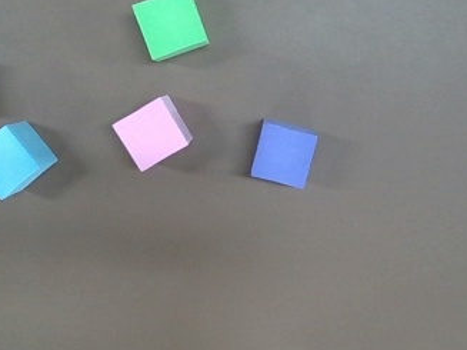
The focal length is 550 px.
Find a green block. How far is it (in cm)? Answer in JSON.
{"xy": [169, 19], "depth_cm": 57.4}
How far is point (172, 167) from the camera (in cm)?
66.1
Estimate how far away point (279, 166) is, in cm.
59.5
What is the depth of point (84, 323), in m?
0.700
